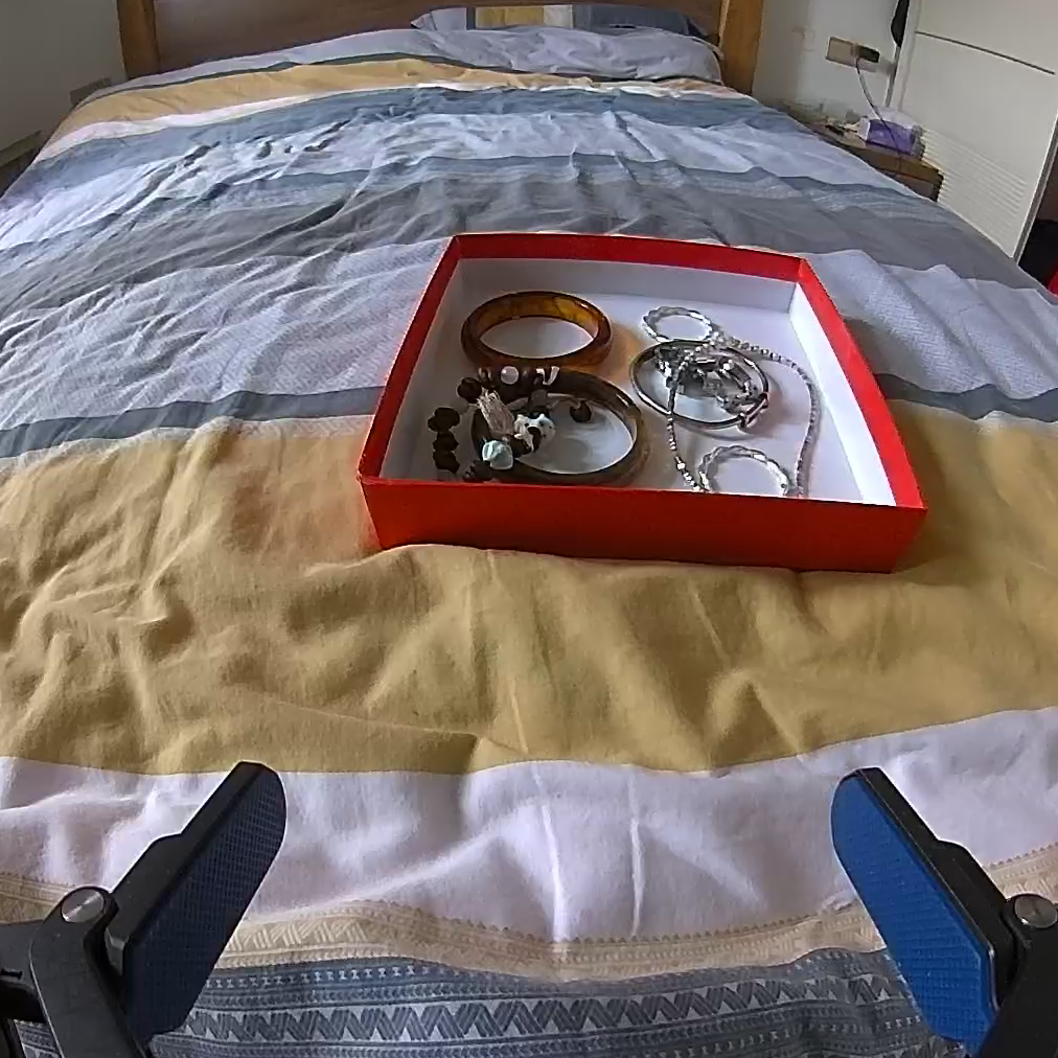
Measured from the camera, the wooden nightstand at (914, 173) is 130.6 centimeters away.
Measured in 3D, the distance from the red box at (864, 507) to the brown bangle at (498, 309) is 21.8 centimeters.
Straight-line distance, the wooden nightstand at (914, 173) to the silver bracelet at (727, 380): 169.8 centimeters.
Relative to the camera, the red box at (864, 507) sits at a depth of 20.7 centimeters.
